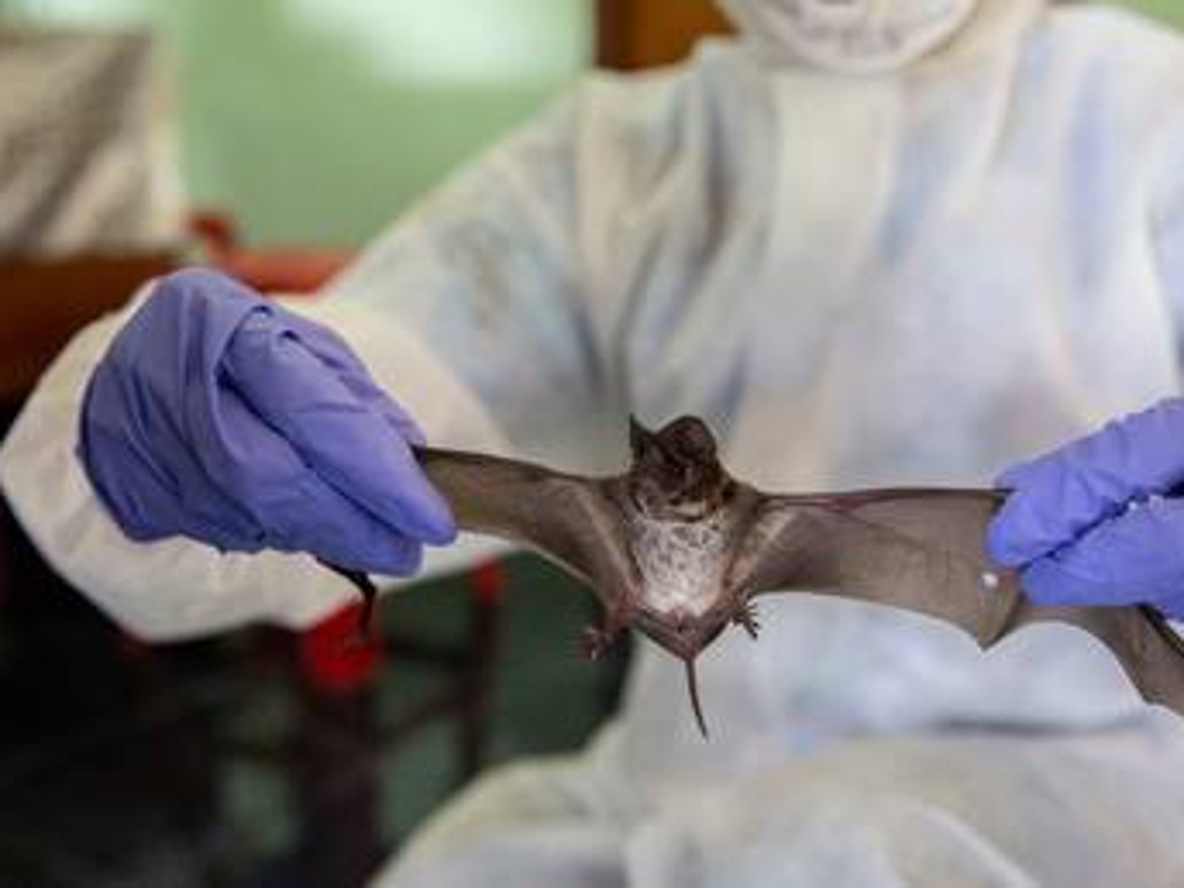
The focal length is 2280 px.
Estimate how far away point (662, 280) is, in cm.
91.6
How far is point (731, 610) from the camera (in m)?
0.727
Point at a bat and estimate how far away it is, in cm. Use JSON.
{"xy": [779, 542], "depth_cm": 72.7}
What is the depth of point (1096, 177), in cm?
85.9
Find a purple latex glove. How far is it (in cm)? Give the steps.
Pixel: (252, 435)
Opposite edges: (104, 359), (452, 535)
Size in pixels = sqrt((452 - 104)^2 + (535 - 359)^2) = 390 px
Actual size: about 12.6 cm
Distance from the camera = focal length * actual size / size in pixels = 2280 * 12.6 / 390 = 73.7 cm
